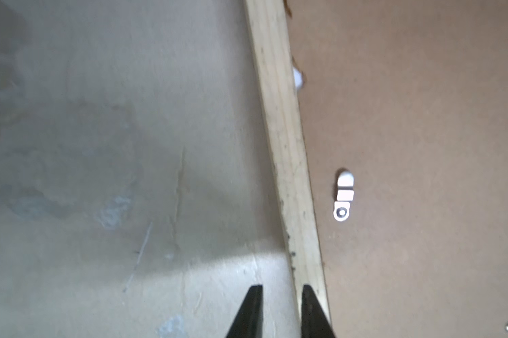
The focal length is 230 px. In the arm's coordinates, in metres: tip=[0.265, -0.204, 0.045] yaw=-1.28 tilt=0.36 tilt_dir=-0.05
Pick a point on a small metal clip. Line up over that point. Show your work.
Small metal clip: pixel (346, 178)
Going straight down, the gripper lands at: (271, 258)
Gap right in the picture ~ 0.039 m
Gap up in the picture ~ 0.043 m
Picture right, in the arm's axes = (cos(yaw), sin(yaw)) = (cos(-1.28), sin(-1.28)) = (0.287, -0.958)
Picture up, in the arm's axes = (-sin(yaw), cos(yaw)) = (0.958, 0.287)
Move = gap right * picture right + gap up * picture up = 0.039 * (0.287, -0.958) + 0.043 * (0.958, 0.287) = (0.052, -0.025) m
New position = tip + move = (0.265, -0.204) + (0.052, -0.025) = (0.317, -0.229) m
Distance to move = sqrt(0.052**2 + (-0.025)**2) = 0.058 m
Lined up already (within 0.02 m)? 0.058 >= 0.02, so no
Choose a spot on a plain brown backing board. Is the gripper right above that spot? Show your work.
Plain brown backing board: pixel (459, 95)
Going straight down, the gripper lands at: (271, 258)
Gap right in the picture ~ 0.101 m
Gap up in the picture ~ 0.083 m
Picture right, in the arm's axes = (cos(yaw), sin(yaw)) = (cos(-1.28), sin(-1.28)) = (0.287, -0.958)
Picture up, in the arm's axes = (-sin(yaw), cos(yaw)) = (0.958, 0.287)
Move = gap right * picture right + gap up * picture up = 0.101 * (0.287, -0.958) + 0.083 * (0.958, 0.287) = (0.109, -0.073) m
New position = tip + move = (0.265, -0.204) + (0.109, -0.073) = (0.374, -0.277) m
Distance to move = sqrt(0.109**2 + (-0.073)**2) = 0.131 m
Lined up (within 0.02 m)? 0.131 >= 0.02, so no
